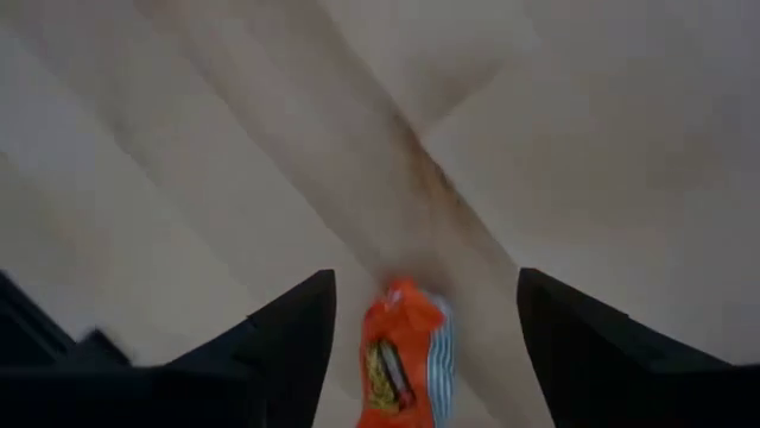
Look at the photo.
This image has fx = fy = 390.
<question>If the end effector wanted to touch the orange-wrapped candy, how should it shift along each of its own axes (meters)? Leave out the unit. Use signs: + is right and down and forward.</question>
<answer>-0.004, +0.028, +0.005</answer>
